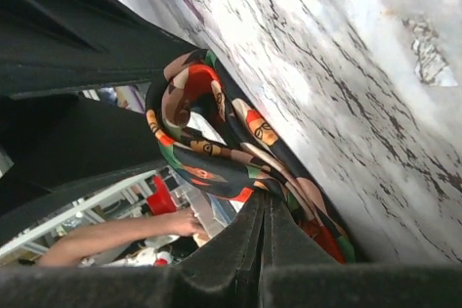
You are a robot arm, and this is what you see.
- In 3D, how far are the fingertips from the cloth at x=255, y=160, in centimeters?
- about 2.0 centimeters
